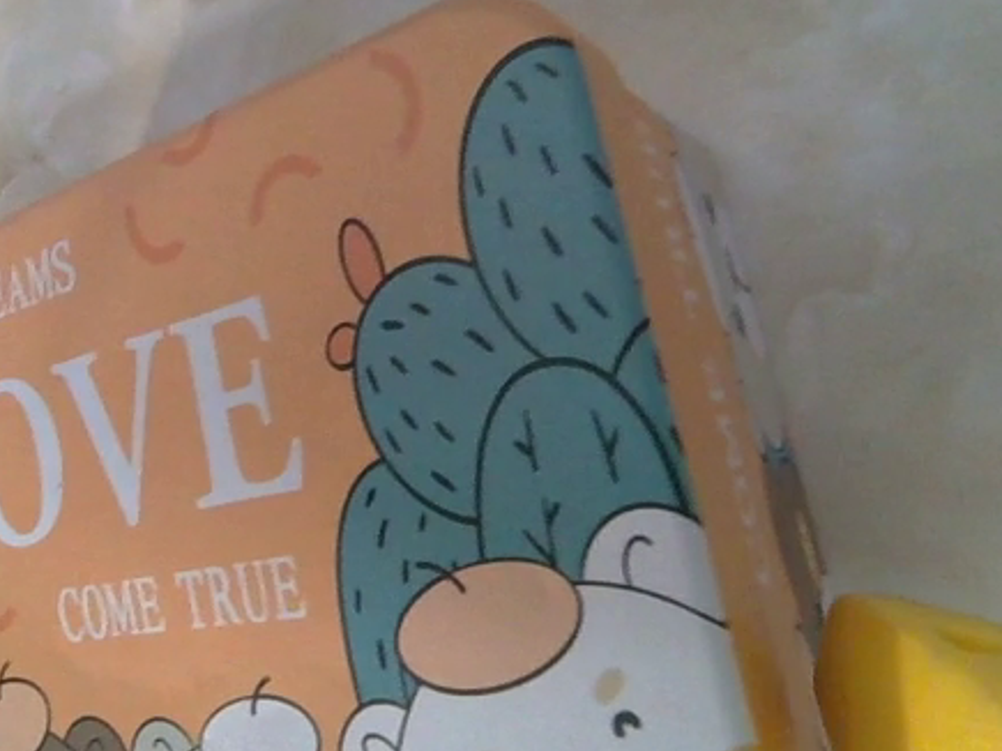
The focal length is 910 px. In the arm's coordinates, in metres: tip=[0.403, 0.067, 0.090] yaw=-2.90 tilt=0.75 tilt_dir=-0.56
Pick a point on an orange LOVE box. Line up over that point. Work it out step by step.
Orange LOVE box: pixel (314, 445)
Going straight down, the gripper lands at: (429, 628)
Offset right in the picture ≈ -0.015 m
Offset up in the picture ≈ 0.019 m
Picture right, in the arm's axes = (cos(yaw), sin(yaw)) = (cos(-2.90), sin(-2.90)) = (-0.971, -0.239)
Picture up, in the arm's axes = (-sin(yaw), cos(yaw)) = (0.239, -0.971)
Move = offset right · picture right + offset up · picture up = -0.015 · (-0.971, -0.239) + 0.019 · (0.239, -0.971) = (0.019, -0.015) m
New position = tip + move = (0.403, 0.067) + (0.019, -0.015) = (0.422, 0.052) m
Distance to move = √(0.019² + (-0.015)²) = 0.024 m
Lined up before the move (within 0.02 m)? 0.024 ≥ 0.02, so no
